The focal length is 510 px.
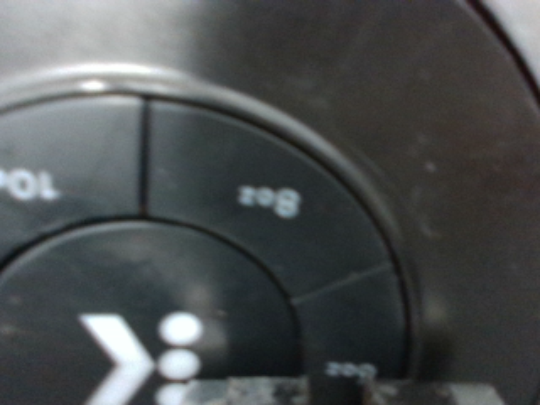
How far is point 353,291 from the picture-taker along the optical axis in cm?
6.1

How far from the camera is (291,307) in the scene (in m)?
0.061

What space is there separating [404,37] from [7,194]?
1.68 inches

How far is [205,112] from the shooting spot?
0.168ft

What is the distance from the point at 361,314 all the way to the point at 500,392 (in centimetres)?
2.4

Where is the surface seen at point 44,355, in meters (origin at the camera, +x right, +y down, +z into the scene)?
(-0.027, 0.018, 0.061)

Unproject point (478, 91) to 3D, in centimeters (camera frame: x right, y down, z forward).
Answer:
(2.0, -1.1, 5.3)

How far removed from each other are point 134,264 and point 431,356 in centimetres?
3.9

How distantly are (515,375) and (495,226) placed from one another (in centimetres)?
2.3

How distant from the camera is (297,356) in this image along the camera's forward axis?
0.064 meters

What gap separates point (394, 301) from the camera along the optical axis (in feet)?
0.203

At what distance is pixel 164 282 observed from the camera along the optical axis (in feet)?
0.192

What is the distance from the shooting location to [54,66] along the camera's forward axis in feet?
0.161

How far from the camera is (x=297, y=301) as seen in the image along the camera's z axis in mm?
61

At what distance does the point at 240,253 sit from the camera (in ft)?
0.189

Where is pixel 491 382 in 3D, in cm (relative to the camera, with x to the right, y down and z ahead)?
(2.8, 2.4, 6.9)

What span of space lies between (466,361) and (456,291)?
0.011 m
